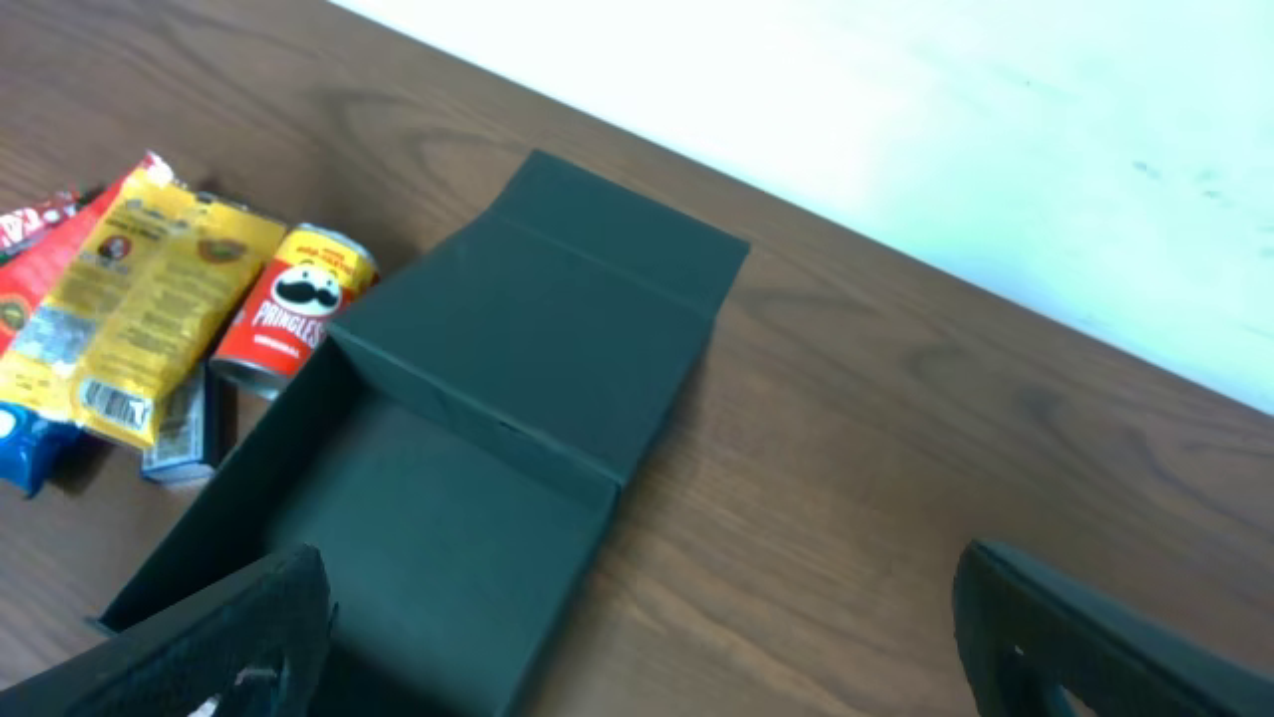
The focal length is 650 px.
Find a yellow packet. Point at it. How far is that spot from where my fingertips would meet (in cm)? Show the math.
Where the fingertips would meet: pixel (629, 592), depth ≈ 9.5 cm
Yellow packet: pixel (152, 339), depth ≈ 39.0 cm
Ahead = object depth - fingertip depth = 39.0 - 9.5 = 29.5 cm
Right of the fingertips ≈ -29.2 cm
Down from the fingertips ≈ -4.4 cm
Straight-line distance = √(ahead² + right² + down²) = √(29.5² + (-29.2)² + (-4.4)²) = 41.7 cm
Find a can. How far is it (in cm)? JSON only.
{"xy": [321, 269], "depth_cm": 41.0}
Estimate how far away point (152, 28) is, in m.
0.576
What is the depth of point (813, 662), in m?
0.396
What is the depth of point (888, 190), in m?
0.511
